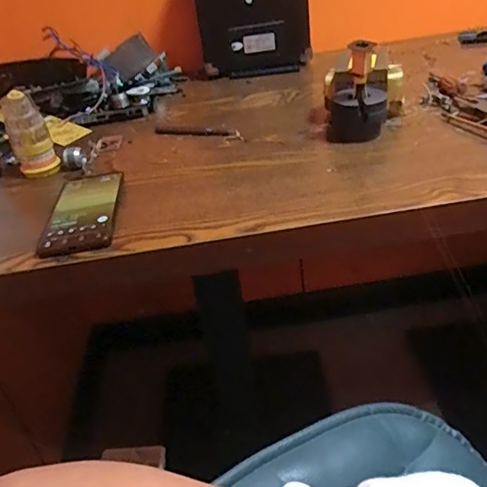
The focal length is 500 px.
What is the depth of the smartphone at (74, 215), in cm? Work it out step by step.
Opposite edges: (36, 255), (122, 173)
Real span across the line of sight: about 12.7 cm
Span in pixels = sqrt((122 - 36)^2 + (255 - 173)^2) = 119 px
Depth = focal length * real span / span in pixels = 500 * 12.7 / 119 = 53.4 cm
